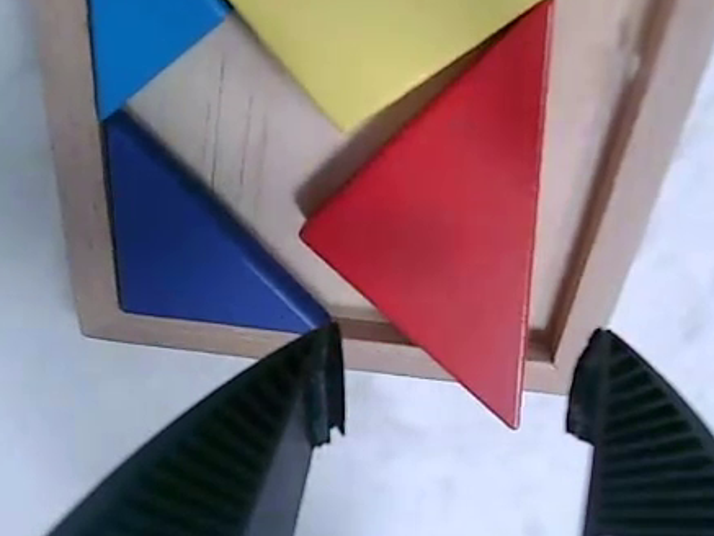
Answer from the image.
1. From the wooden tray near x=79, y=169, how far is the surface at x=597, y=311? (in inches)
4.7
2. From the red triangle near x=448, y=226, how far is the dark blue triangle near x=183, y=250? (in inches)
2.4
3. From the surface at x=392, y=265, how far is the surface at x=571, y=321? (in inches)
1.8
4. From the surface at x=437, y=113, how far is the surface at x=659, y=170? (in inches)
1.8
5. From the surface at x=592, y=236, how far is the surface at x=348, y=84? (in inches)
2.4
6. In this photo, does the red triangle near x=448, y=226 lie less than 3 in from the point the shot was taken from? Return a boolean.
false
